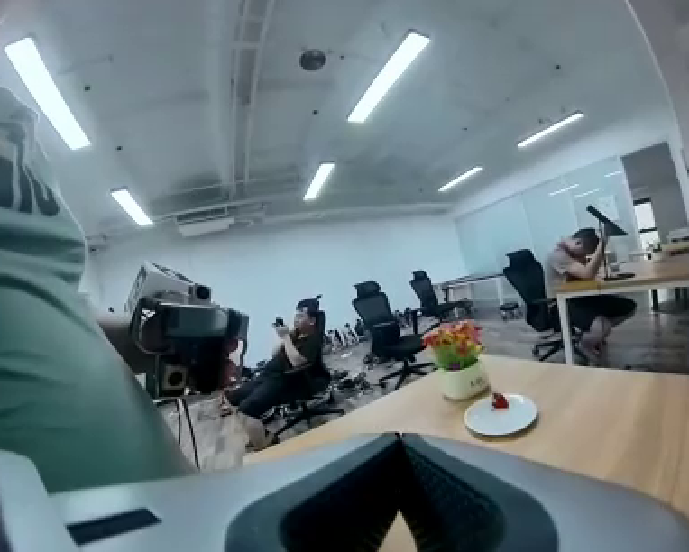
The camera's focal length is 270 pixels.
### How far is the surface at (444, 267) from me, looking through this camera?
about 659.7 centimeters

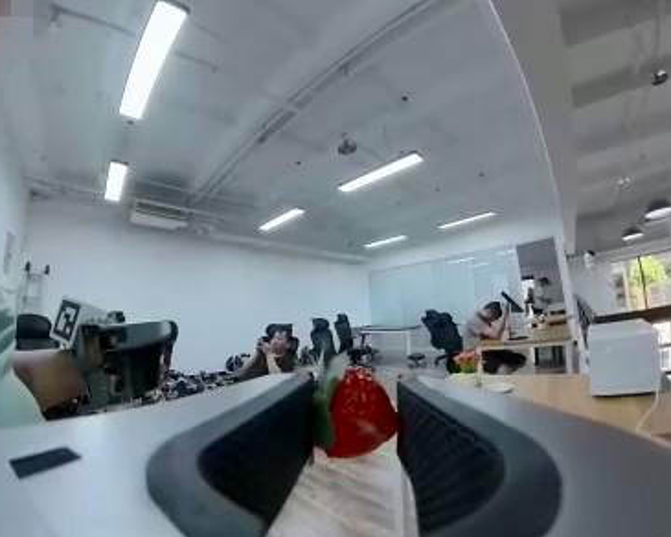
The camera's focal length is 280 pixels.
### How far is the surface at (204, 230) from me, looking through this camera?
about 499.6 centimeters

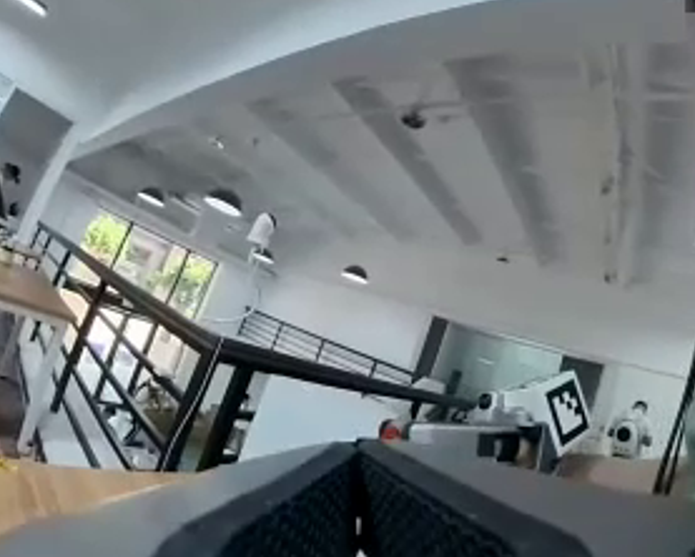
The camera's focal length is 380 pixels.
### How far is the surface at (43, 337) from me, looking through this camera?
about 252.9 centimeters

